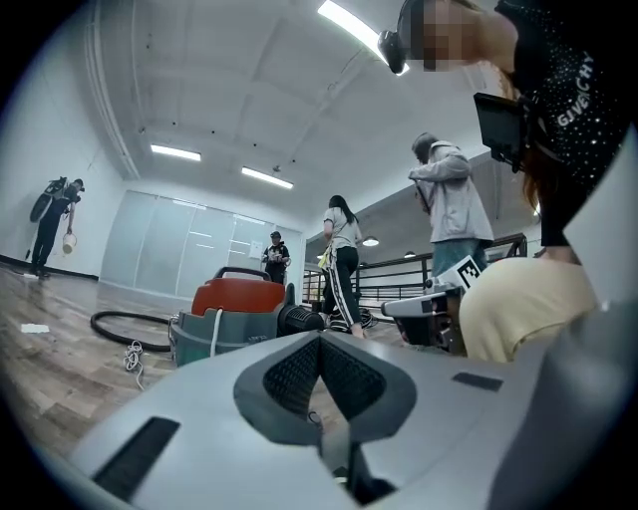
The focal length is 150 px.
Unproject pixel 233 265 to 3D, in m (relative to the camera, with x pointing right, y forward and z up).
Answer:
(-2.307, 3.744, -0.271)

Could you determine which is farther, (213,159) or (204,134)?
(213,159)

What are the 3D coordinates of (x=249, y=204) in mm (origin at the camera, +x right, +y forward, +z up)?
(-2142, 4271, 1571)

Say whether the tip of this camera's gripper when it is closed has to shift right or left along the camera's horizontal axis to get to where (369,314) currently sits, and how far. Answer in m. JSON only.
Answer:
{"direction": "right", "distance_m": 0.633}

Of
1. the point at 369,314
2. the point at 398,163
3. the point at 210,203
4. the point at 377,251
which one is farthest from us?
the point at 377,251

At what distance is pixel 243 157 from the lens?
11.495 ft

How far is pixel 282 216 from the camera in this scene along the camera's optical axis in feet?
15.814

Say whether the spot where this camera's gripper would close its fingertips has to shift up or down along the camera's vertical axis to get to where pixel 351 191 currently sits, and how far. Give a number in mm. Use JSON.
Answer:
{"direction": "up", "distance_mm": 1697}

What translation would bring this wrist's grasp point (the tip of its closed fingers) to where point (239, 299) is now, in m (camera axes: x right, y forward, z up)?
(-0.161, 0.154, -0.031)

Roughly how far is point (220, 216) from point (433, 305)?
4763 mm

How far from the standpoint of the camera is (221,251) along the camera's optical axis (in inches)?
142.65

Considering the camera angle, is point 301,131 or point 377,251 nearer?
point 301,131

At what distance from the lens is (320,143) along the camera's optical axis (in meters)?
3.303

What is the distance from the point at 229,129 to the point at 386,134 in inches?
149.47

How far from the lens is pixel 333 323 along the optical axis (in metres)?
1.767

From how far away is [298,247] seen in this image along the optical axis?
16.277 ft

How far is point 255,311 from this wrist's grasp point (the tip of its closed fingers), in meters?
0.217

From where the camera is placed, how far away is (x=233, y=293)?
0.263 meters

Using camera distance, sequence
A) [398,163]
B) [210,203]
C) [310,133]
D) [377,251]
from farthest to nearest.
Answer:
[377,251] > [210,203] > [310,133] > [398,163]

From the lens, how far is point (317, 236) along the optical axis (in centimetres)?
479.8

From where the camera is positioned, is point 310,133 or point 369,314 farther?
point 310,133

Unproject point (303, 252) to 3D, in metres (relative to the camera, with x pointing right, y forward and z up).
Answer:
(-0.526, 5.014, 0.099)

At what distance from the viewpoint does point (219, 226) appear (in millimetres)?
3690

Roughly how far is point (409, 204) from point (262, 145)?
198.69 inches

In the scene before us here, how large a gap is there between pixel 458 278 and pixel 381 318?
2.525 m

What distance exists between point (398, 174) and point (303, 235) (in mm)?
3457

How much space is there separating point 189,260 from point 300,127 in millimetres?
4222
